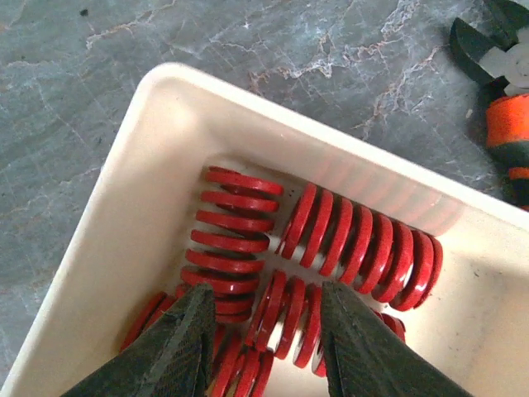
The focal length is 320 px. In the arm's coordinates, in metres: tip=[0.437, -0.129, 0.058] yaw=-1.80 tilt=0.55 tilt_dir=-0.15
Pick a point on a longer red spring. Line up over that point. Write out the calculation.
Longer red spring: pixel (359, 243)
Spot straight below the gripper: (275, 302)
Offset right in the picture ≈ 0.029 m
Offset up in the picture ≈ 0.020 m
Picture right, in the arm's axes = (cos(yaw), sin(yaw)) = (cos(-1.80), sin(-1.80)) = (-0.227, -0.974)
Picture up, in the arm's axes = (-sin(yaw), cos(yaw)) = (0.974, -0.227)
Move = offset right * picture right + offset up * picture up = 0.029 * (-0.227, -0.974) + 0.020 * (0.974, -0.227) = (0.013, -0.033) m
Target = tip + move = (0.437, -0.129) + (0.013, -0.033) = (0.450, -0.162) m
Length of the move = sqrt(0.013^2 + (-0.033)^2) = 0.035 m
Lined up already (within 0.02 m)? 0.035 >= 0.02, so no
